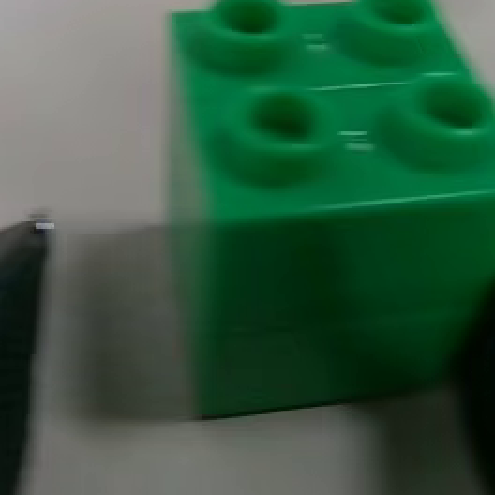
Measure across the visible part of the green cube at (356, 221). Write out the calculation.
Actual size ≈ 5.0 cm
Opposite edges: (331, 3), (376, 395)
Size in pixels = sqrt((376 - 331)^2 + (395 - 3)^2) = 395 px
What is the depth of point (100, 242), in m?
0.108
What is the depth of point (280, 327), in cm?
8.1
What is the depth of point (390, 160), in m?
0.075
